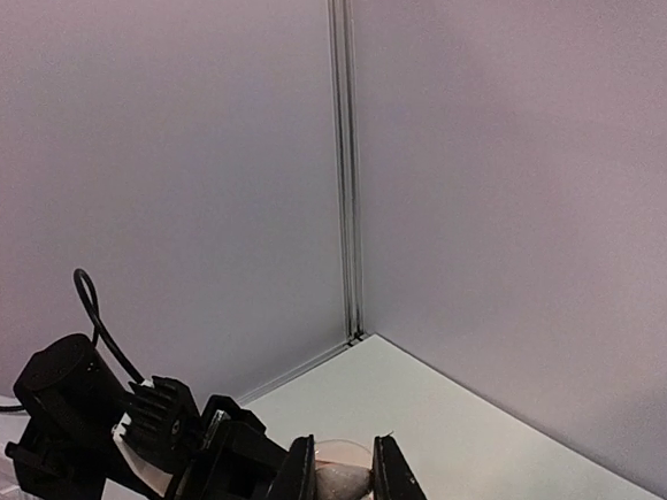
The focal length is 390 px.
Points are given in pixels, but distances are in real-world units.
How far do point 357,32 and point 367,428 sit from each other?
28.01 inches

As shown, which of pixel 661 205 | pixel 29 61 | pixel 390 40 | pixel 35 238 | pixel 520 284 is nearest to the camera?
pixel 661 205

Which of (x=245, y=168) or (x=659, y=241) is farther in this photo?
(x=245, y=168)

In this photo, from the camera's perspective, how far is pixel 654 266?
1.223ft

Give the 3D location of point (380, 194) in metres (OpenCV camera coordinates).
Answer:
(0.089, -0.105, 0.742)

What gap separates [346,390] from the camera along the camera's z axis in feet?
2.415

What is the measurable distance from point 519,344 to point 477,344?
88mm

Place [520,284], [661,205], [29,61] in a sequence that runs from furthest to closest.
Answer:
[520,284], [29,61], [661,205]

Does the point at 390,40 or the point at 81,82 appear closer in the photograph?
the point at 81,82

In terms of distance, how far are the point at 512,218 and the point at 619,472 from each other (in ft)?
1.568

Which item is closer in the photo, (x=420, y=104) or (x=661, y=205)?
(x=661, y=205)

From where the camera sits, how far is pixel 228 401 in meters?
0.235

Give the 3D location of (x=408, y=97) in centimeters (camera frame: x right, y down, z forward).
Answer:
(12.4, -25.3, 60.8)

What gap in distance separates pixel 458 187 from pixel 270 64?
376 millimetres

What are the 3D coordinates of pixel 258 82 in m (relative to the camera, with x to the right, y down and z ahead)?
(-0.127, -0.283, 0.613)

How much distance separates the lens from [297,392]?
2.421 ft

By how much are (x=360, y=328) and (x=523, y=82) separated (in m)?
0.665

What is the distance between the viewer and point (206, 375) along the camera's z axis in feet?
2.342

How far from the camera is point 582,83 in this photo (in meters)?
0.381

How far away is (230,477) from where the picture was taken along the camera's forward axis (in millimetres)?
202

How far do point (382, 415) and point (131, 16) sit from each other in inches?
30.49

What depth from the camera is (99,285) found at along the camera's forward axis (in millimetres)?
534

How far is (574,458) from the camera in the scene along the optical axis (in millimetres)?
510
